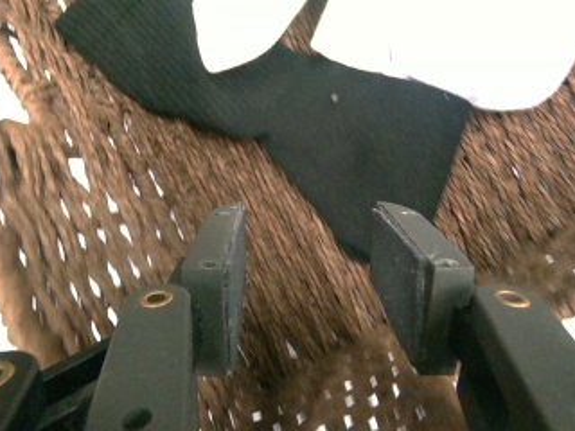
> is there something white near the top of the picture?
yes, there are white things near the top.
> Work out how far the point at (559, 88) is from the black sock @ (349, 135). Answer in inches. Roughly is fine. Tell me briefly.
Around 4in.
> What's the depth of the point at (545, 54) in this frame, in inches? Roughly is fine. Tell me briefly.
Estimated at 7in.
> Camera distance of the point at (559, 88), in inches? Roughly is fine. Answer in a sentence.
It's 7in away.
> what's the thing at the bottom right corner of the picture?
a gripper finger
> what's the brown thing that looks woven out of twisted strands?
a woven basket
> Compute the depth of the black sock @ (349, 135) in camera coordinates. Answer in inches. Roughly is fine. Answer in a sentence.
Its depth is about 8in.
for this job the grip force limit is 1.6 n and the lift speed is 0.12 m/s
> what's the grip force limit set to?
1.6 n
